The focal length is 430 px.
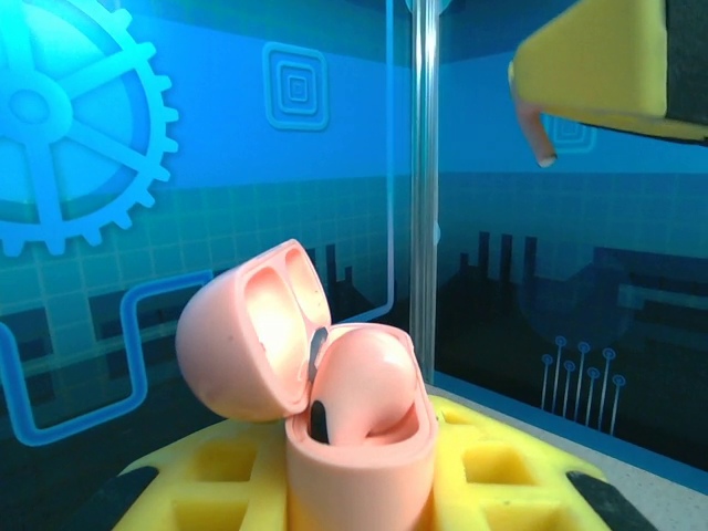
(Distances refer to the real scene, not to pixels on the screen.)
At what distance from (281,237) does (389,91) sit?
1.103 feet

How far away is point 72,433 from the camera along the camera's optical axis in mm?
477

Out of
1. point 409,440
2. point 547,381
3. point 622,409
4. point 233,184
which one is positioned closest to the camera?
point 409,440

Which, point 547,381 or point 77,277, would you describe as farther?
point 547,381

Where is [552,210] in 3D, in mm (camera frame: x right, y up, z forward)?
(318, 87, 686)

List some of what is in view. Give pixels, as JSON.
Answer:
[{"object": "open pink charging case", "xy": [321, 365]}]

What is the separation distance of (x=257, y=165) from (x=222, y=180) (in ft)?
0.187

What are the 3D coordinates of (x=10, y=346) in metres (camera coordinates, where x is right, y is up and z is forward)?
(-0.345, -0.082, 0.428)

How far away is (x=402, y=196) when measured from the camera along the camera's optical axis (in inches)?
32.31

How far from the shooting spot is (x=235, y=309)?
0.199 ft

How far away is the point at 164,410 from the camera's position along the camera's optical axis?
550mm

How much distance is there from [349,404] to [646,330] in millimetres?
706

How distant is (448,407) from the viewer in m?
0.080

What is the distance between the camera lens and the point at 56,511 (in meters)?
0.476

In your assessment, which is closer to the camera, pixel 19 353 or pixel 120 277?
pixel 19 353

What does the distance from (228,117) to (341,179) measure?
214mm

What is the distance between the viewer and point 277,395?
0.060m

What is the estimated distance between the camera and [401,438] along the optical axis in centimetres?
6.5
